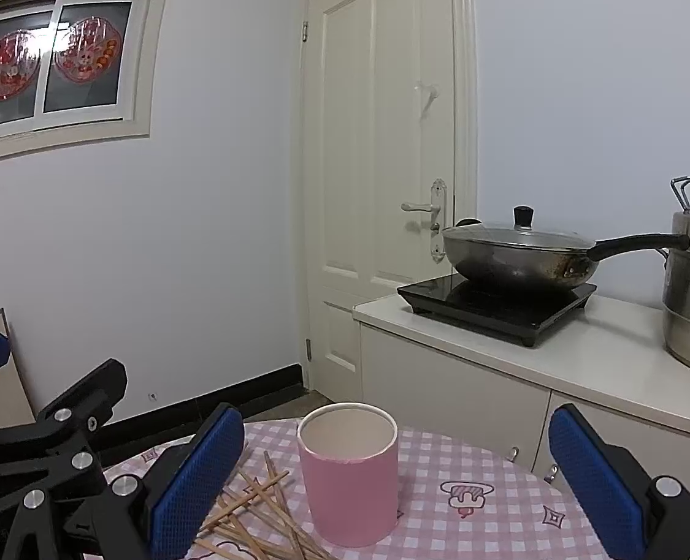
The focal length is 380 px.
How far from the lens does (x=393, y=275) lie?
1.32 m

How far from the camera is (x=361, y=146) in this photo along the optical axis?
134.3 centimetres

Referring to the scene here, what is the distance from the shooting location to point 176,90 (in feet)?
4.37

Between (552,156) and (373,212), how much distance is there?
676mm

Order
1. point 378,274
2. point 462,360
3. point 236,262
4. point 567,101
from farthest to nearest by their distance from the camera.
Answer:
1. point 236,262
2. point 378,274
3. point 567,101
4. point 462,360

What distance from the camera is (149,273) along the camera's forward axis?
1.41 meters

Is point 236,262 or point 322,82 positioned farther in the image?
point 236,262

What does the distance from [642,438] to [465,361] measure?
0.28 m

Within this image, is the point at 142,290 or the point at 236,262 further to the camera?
the point at 236,262

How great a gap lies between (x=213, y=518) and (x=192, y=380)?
142.2 centimetres

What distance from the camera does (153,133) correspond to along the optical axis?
1320mm

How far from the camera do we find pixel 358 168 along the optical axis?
4.497ft

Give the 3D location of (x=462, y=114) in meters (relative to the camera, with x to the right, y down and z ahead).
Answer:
(0.321, -0.479, 0.978)

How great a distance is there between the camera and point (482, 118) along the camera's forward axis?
0.95 metres

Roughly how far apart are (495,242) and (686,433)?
1.326 ft

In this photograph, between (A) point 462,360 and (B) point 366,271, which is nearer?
(A) point 462,360

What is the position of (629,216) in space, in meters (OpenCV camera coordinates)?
(0.638, -0.157, 0.681)

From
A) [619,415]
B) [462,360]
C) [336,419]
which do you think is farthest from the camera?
[462,360]

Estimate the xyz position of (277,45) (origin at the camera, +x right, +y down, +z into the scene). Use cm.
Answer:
(-34.9, -109.9, 153.1)

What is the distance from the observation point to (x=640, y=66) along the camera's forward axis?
0.57 m

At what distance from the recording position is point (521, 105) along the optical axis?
846 mm

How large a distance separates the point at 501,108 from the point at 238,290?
1280 millimetres

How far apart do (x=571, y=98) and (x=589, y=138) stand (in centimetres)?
11.2
